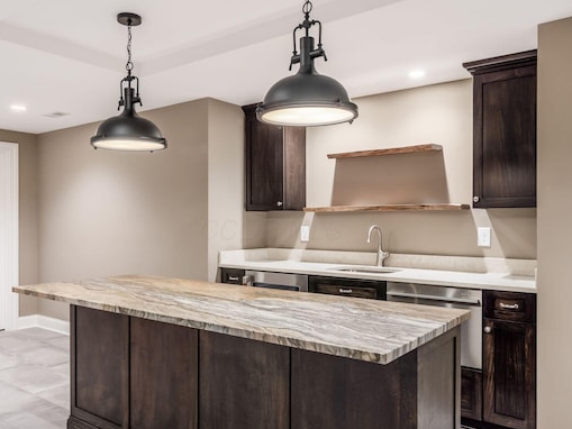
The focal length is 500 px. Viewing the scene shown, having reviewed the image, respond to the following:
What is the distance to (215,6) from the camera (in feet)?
8.95

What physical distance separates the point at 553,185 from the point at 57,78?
3455mm

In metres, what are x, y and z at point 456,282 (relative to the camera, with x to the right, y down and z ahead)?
(1.07, 0.43, 3.18)

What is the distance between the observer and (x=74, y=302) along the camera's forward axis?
2.47 m

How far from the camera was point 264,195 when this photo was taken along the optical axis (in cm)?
460

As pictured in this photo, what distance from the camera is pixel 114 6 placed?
8.83ft

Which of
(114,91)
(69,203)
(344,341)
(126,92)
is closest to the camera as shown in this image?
(344,341)

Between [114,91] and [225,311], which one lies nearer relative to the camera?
[225,311]

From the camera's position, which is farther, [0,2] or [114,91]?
[114,91]

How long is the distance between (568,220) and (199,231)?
112 inches

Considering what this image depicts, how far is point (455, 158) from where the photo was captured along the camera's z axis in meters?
3.92

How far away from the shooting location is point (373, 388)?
1853 millimetres

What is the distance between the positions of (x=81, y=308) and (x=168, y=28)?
1764mm

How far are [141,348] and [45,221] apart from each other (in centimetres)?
412

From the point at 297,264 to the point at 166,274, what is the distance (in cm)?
125

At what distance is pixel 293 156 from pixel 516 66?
77.2 inches

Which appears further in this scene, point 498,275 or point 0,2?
point 498,275

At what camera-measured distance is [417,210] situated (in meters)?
3.98

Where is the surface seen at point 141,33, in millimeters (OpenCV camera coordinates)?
(-892, -1113, 3084)

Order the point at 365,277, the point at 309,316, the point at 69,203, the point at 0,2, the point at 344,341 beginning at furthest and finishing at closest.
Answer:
the point at 69,203
the point at 365,277
the point at 0,2
the point at 309,316
the point at 344,341

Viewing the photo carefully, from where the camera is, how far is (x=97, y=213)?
5407mm

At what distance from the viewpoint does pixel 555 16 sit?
2703 millimetres

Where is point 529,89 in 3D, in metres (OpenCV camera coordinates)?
(1.53, -0.78, 3.22)
